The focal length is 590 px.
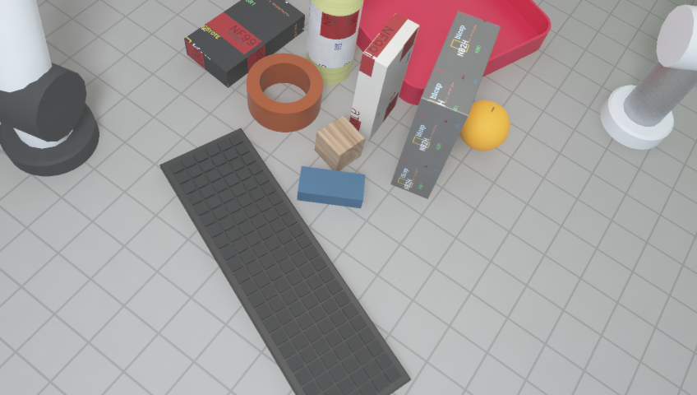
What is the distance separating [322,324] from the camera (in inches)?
29.69

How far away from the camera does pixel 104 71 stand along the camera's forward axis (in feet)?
3.03

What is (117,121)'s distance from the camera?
882 mm

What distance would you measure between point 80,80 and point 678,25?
0.81m

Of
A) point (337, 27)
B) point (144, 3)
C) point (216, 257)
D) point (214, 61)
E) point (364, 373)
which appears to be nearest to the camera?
point (364, 373)

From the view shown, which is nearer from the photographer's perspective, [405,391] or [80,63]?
[405,391]

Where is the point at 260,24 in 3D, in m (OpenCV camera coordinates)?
(-0.142, -0.278, 0.953)

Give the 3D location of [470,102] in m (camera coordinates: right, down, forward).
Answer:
(0.145, -0.113, 0.705)

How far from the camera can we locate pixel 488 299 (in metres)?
0.81

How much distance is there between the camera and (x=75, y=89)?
0.77 m

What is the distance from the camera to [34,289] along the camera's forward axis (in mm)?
751

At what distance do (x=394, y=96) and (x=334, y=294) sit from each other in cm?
31.9

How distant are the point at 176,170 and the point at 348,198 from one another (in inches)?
9.64

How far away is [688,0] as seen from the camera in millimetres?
1157

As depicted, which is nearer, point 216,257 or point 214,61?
point 216,257

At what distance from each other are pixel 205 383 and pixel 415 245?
1.097 feet

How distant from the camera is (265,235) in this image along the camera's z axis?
2.635ft

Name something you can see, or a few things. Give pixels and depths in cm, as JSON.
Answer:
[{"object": "keyboard", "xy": [282, 272], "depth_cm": 78.4}, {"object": "box", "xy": [445, 104], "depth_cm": 70.0}]
